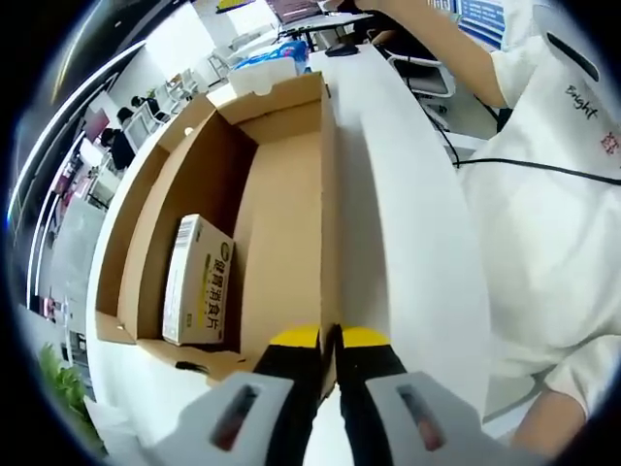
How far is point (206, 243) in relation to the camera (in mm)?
176

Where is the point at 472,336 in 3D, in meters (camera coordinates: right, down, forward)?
(0.129, 0.088, 0.128)

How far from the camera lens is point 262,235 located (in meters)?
0.217

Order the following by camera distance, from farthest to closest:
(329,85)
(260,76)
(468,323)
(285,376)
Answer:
(329,85) → (260,76) → (468,323) → (285,376)

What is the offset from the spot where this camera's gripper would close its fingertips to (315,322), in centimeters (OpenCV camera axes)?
(-0.6, 2.6, 4.4)

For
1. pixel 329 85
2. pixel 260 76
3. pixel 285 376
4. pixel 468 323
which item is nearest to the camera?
pixel 285 376

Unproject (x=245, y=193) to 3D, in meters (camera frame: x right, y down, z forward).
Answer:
(-0.105, -0.056, 0.253)

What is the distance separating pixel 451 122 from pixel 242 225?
1.807 m

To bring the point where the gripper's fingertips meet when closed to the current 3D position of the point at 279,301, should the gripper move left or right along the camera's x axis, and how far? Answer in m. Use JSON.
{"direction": "left", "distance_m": 0.040}

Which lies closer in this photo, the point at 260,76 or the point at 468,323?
the point at 468,323

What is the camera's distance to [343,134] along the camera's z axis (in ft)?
0.837

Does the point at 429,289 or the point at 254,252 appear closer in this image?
the point at 429,289

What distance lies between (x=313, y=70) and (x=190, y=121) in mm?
350

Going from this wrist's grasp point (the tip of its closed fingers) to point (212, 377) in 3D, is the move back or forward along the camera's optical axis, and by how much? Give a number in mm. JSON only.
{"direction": "back", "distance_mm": 41}

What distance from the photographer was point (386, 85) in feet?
0.977

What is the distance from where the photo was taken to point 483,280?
14.5 centimetres

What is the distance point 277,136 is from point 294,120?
0.132ft

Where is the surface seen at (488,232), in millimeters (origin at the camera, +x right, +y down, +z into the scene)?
(176, -4, 168)

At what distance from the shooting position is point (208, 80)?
2.870m

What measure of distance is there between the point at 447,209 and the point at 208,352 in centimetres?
26.6

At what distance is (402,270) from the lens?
170 mm

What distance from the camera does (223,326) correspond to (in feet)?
0.595

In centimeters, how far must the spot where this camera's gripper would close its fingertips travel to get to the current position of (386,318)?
6.5

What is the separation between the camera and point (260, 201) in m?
0.239

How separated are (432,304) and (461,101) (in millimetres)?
2257

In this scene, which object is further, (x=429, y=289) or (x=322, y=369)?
(x=429, y=289)

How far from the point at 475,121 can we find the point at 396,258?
1.944 meters
